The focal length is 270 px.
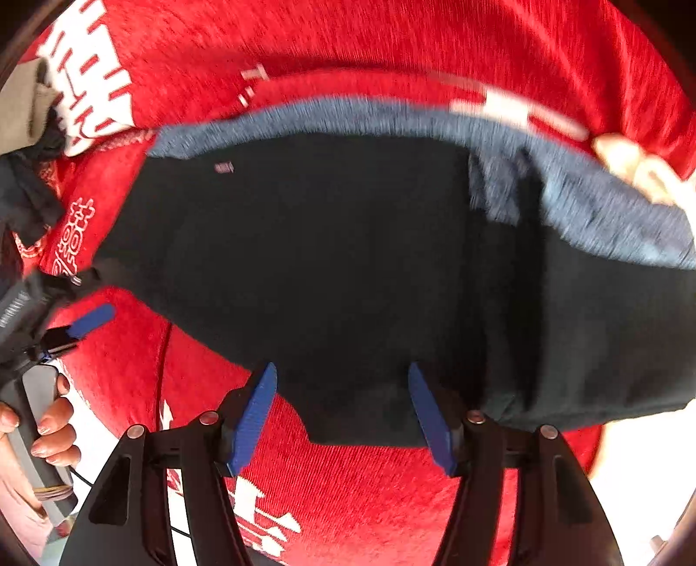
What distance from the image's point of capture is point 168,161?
0.671 feet

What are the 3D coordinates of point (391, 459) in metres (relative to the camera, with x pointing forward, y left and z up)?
(0.133, -0.026, -0.096)

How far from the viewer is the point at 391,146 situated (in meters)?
0.147

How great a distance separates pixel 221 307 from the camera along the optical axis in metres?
0.154

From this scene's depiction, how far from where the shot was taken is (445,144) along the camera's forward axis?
138 mm

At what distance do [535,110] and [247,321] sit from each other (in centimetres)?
27.5

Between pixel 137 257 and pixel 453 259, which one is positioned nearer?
pixel 453 259

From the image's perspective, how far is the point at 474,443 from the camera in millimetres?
63

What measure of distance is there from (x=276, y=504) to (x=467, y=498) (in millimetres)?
166

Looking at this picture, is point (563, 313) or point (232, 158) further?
point (232, 158)

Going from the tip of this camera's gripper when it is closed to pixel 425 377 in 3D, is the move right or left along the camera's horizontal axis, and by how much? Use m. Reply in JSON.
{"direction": "right", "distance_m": 0.029}

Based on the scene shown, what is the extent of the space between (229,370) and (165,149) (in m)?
0.236

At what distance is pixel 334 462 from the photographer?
0.465 ft

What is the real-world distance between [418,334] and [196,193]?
0.198m

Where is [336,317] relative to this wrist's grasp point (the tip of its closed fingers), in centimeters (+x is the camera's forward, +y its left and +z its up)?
(0.4, 0.6, 2.6)

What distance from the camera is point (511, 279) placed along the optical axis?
4.35 inches

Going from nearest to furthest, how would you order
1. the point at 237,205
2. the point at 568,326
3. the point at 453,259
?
the point at 568,326 < the point at 453,259 < the point at 237,205

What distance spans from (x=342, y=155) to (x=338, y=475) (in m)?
0.200

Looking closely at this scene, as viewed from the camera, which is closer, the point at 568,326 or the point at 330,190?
the point at 568,326

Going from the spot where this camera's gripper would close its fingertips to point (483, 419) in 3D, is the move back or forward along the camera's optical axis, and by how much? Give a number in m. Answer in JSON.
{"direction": "back", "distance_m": 0.058}

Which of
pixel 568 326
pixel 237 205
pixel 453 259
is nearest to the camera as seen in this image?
pixel 568 326

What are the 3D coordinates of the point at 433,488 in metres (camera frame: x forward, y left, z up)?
(0.124, -0.052, -0.116)

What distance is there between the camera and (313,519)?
137mm

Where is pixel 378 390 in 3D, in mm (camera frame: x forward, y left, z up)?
(119, -15, -44)

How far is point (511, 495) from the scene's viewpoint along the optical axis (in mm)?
112

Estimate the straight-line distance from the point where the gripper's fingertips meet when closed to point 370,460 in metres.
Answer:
0.062

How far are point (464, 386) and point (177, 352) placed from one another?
21.6cm
